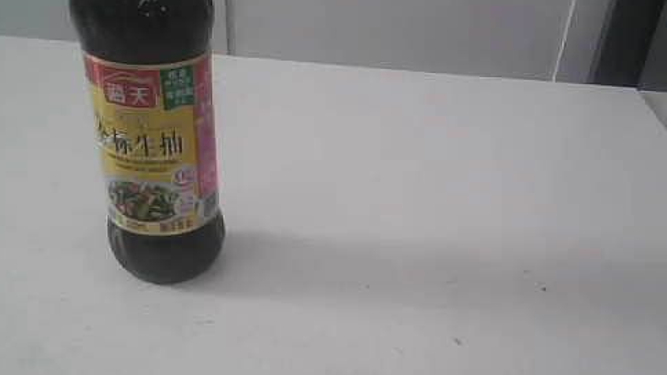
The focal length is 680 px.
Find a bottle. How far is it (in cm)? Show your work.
Pixel: (148, 127)
Edge pixels: (96, 124), (214, 118)
Apparent size = sqrt((214 - 96)**2 + (124 - 118)**2) = 118 px
True size ~ 5.8 cm
Distance from the camera = focal length * true size / apparent size = 680 * 5.8 / 118 = 33.4 cm
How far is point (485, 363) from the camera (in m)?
0.36
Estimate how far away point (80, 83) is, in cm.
62.8
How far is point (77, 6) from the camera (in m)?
0.30
